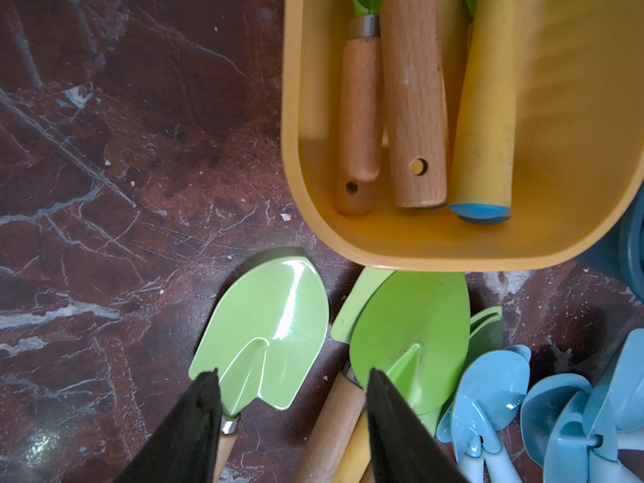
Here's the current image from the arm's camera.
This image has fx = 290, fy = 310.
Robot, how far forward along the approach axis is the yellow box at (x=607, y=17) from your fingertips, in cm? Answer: roughly 10.6 centimetres
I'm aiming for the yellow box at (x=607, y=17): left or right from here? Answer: right
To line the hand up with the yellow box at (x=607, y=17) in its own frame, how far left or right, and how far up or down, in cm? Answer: 15.4 centimetres to the right, 10.7 centimetres up
